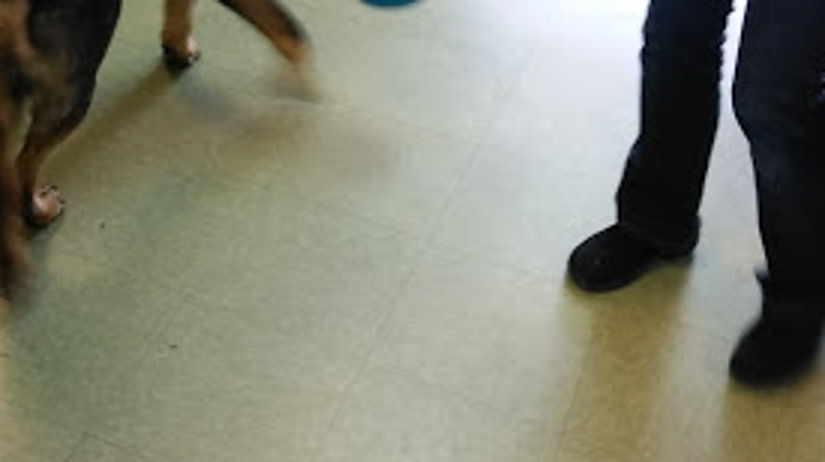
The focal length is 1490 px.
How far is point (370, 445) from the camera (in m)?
1.946
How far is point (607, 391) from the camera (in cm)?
202.6
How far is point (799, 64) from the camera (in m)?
1.779
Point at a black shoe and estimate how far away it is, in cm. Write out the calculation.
Pixel: (616, 259)
Edges: (568, 268), (691, 250)
Size in pixels = √((691 − 568)² + (268 − 250)²) = 124 px
True size ≈ 18.1 cm
Distance = focal length × true size ÷ size in pixels = 1490 × 18.1 ÷ 124 = 217.5 cm
